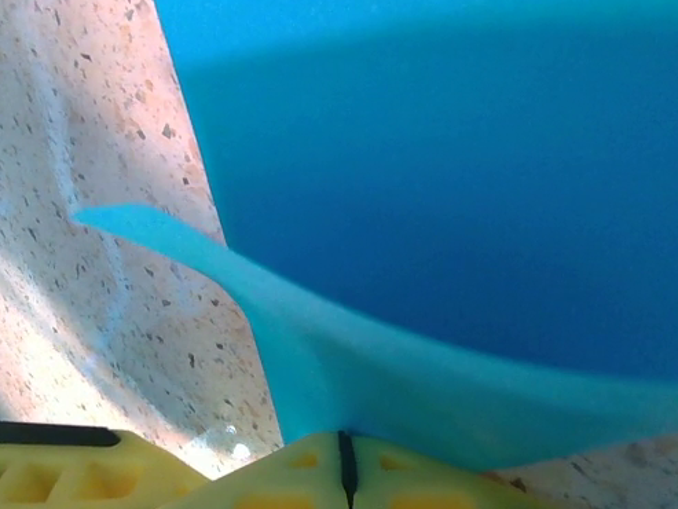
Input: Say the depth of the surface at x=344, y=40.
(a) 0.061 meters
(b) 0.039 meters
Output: a
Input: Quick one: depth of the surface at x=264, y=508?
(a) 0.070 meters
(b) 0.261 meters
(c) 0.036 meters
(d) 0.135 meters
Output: a
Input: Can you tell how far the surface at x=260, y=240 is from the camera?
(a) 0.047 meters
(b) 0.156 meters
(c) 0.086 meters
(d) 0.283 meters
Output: c
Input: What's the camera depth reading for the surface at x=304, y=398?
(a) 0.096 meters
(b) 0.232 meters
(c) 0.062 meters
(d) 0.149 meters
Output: a
